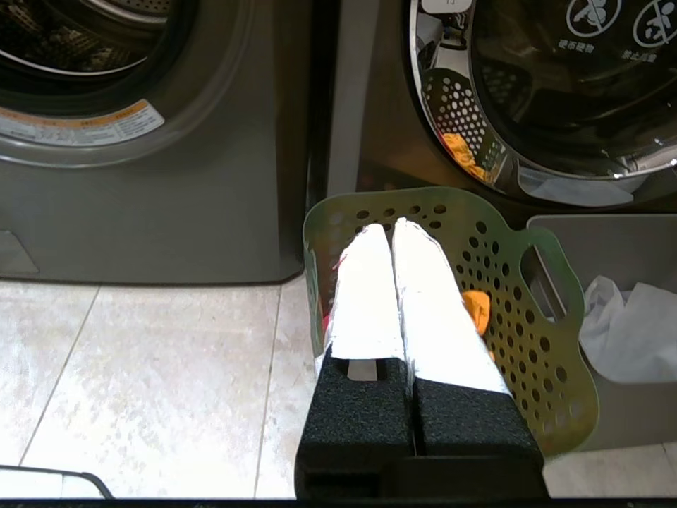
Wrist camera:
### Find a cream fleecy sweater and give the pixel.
Not in view

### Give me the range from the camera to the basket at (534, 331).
Approx. 22.0 in

